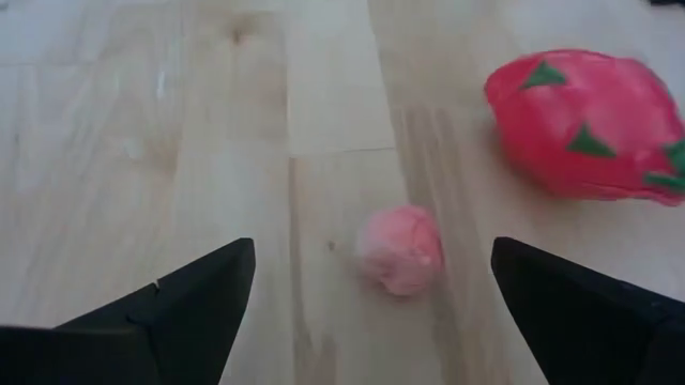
Is the gripper more to the left than the pink fruit at (583, 105) is? Answer: Yes.
How far in front of the tool tip does the pink fruit at (583, 105) sit along the gripper's pointing direction, ignoring sideways offset in centimetres? Number only. Answer: 1.5
What's the image-vertical offset of the pink fruit at (583, 105) from the gripper's line in the wrist camera in centimetres? Answer: up: 4.5
